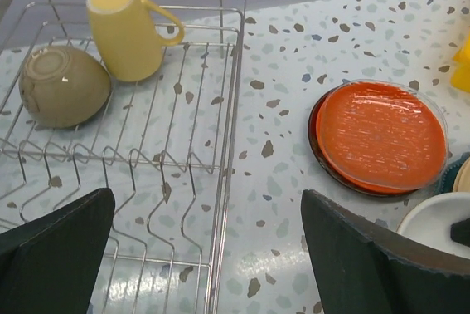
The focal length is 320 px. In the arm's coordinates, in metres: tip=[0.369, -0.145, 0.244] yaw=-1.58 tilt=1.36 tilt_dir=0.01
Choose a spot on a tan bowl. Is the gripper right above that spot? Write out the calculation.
Tan bowl: at (65, 84)
Going straight down, the gripper lands at: (227, 272)
Offset right in the image ≈ -0.185 m
Offset up in the image ≈ 0.195 m
Image right, in the arm's axes = (cos(yaw), sin(yaw)) = (cos(-1.58), sin(-1.58)) = (-0.009, -1.000)
Image up, in the arm's axes = (-sin(yaw), cos(yaw)) = (1.000, -0.009)
Move = offset right * image right + offset up * image up = -0.185 * (-0.009, -1.000) + 0.195 * (1.000, -0.009) = (0.197, 0.183) m
Target = tip + move = (0.369, -0.145) + (0.197, 0.183) = (0.566, 0.038) m
Distance to move = sqrt(0.197^2 + 0.183^2) = 0.269 m
Lined up (within 0.02 m)? 0.269 >= 0.02, so no
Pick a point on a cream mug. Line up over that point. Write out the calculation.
Cream mug: at (129, 42)
Going straight down, the gripper lands at: (227, 272)
Offset right in the image ≈ -0.111 m
Offset up in the image ≈ 0.244 m
Image right, in the arm's axes = (cos(yaw), sin(yaw)) = (cos(-1.58), sin(-1.58)) = (-0.009, -1.000)
Image up, in the arm's axes = (-sin(yaw), cos(yaw)) = (1.000, -0.009)
Move = offset right * image right + offset up * image up = -0.111 * (-0.009, -1.000) + 0.244 * (1.000, -0.009) = (0.245, 0.109) m
Target = tip + move = (0.369, -0.145) + (0.245, 0.109) = (0.614, -0.036) m
Distance to move = sqrt(0.245^2 + 0.109^2) = 0.268 m
Lined up already (within 0.02 m)? 0.268 >= 0.02, so no
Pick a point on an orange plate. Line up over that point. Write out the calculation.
Orange plate: at (380, 137)
Going straight down, the gripper lands at: (227, 272)
Offset right in the image ≈ 0.188 m
Offset up in the image ≈ 0.149 m
Image right, in the arm's axes = (cos(yaw), sin(yaw)) = (cos(-1.58), sin(-1.58)) = (-0.009, -1.000)
Image up, in the arm's axes = (-sin(yaw), cos(yaw)) = (1.000, -0.009)
Move = offset right * image right + offset up * image up = 0.188 * (-0.009, -1.000) + 0.149 * (1.000, -0.009) = (0.147, -0.189) m
Target = tip + move = (0.369, -0.145) + (0.147, -0.189) = (0.516, -0.334) m
Distance to move = sqrt(0.147^2 + (-0.189)^2) = 0.239 m
Lined up already (within 0.02 m)? 0.239 >= 0.02, so no
